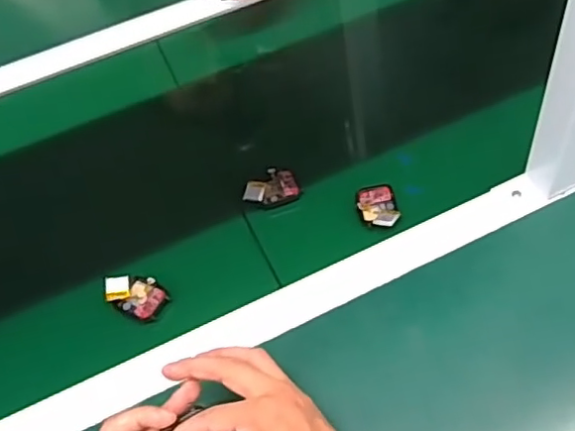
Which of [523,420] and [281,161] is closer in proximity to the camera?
[523,420]

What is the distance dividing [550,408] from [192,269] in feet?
1.117

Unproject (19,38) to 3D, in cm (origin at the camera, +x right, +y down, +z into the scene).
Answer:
(-41.8, -27.5, 107.3)

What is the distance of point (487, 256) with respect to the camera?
0.517 metres

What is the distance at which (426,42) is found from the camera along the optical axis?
3.429 ft

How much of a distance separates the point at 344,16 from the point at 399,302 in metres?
0.516

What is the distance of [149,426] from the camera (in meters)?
0.415

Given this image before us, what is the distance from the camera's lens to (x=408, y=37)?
1.054m

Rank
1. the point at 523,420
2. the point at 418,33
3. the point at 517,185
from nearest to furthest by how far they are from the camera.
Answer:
the point at 523,420
the point at 517,185
the point at 418,33

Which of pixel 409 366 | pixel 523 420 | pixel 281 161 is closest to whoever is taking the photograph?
pixel 523 420

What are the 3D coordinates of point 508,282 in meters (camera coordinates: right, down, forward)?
(0.194, 0.059, 0.500)

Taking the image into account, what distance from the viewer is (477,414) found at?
455 millimetres

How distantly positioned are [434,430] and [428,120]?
73.3cm

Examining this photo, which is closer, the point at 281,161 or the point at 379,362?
the point at 379,362

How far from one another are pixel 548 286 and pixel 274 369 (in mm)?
251

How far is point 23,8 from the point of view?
3.463 ft

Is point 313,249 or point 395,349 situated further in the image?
point 313,249

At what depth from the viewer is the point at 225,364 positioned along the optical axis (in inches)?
16.75

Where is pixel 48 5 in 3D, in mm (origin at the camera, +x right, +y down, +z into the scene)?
(-370, -326, 1066)

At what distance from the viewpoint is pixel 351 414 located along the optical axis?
47.8 centimetres

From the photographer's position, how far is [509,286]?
49.8cm

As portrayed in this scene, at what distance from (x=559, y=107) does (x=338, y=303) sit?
0.250 metres

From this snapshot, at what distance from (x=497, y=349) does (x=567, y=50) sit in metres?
0.242
